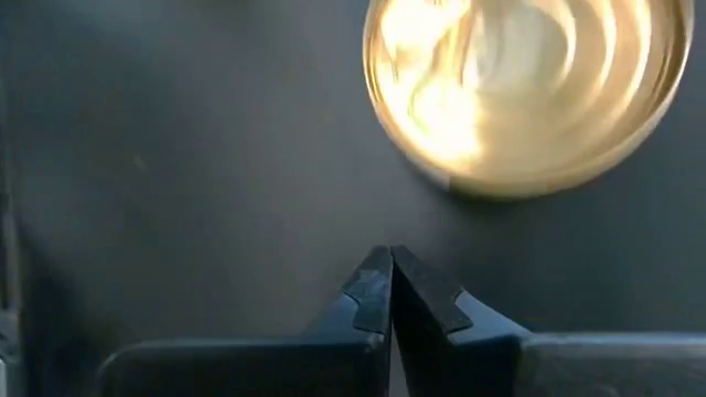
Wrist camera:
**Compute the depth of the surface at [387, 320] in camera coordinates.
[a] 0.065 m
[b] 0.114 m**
[a] 0.065 m

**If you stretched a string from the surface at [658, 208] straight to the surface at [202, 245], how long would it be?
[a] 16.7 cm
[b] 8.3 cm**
[a] 16.7 cm

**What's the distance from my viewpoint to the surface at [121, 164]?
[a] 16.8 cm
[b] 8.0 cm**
[a] 16.8 cm

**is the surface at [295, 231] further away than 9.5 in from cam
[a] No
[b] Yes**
[a] No

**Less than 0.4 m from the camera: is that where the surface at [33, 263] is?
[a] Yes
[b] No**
[a] Yes

